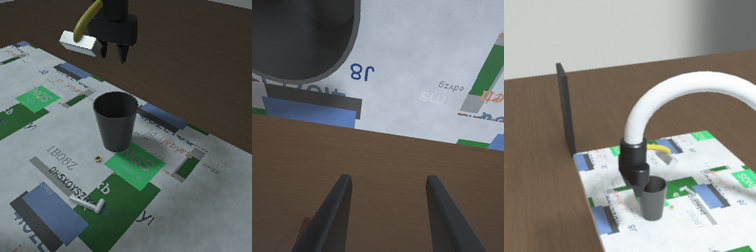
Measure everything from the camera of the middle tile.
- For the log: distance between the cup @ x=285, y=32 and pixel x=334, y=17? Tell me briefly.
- Close to 57 millimetres.
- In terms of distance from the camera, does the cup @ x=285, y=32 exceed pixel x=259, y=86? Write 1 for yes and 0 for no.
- 0
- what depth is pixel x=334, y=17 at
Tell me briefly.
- Roughly 177 millimetres from the viewpoint.
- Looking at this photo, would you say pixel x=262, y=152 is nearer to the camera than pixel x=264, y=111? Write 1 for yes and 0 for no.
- 0
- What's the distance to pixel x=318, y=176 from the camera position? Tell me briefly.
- Depth: 1851 millimetres.
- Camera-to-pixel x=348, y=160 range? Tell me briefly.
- Close to 1678 millimetres.
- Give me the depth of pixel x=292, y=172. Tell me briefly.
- Roughly 1835 millimetres.
